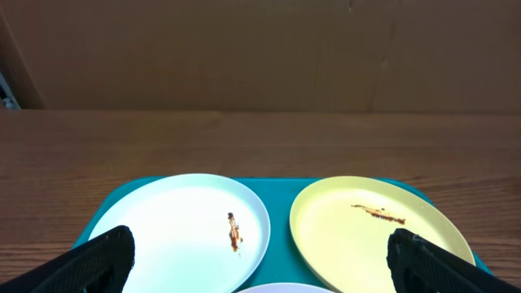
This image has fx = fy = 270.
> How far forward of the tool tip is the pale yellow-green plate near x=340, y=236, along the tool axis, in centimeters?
15.4
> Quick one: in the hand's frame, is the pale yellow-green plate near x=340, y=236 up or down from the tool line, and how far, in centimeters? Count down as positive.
15.1
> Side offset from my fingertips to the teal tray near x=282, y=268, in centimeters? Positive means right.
2.2
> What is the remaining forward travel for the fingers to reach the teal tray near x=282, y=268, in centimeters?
11.3
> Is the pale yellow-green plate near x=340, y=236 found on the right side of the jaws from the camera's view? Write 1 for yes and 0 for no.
1
